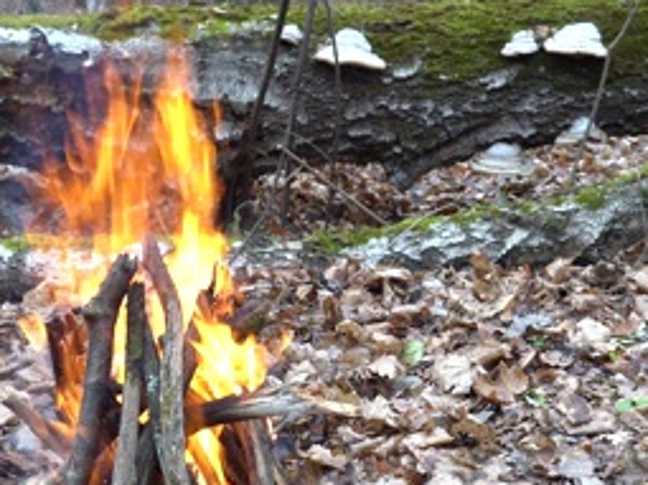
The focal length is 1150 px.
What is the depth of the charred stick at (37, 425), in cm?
338.7
